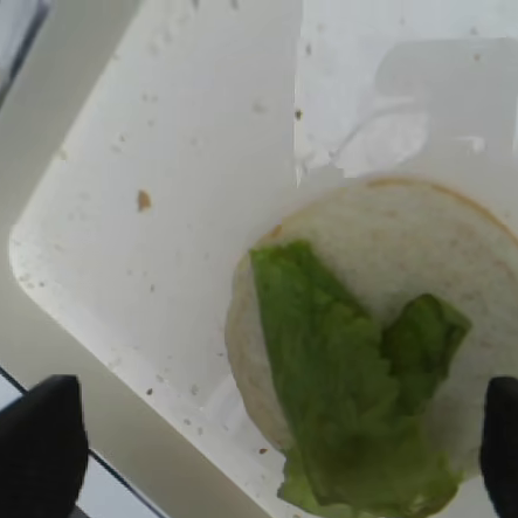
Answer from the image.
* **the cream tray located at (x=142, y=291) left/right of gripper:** left
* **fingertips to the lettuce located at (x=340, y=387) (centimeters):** 2.4
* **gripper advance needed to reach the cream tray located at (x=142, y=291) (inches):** 3.1
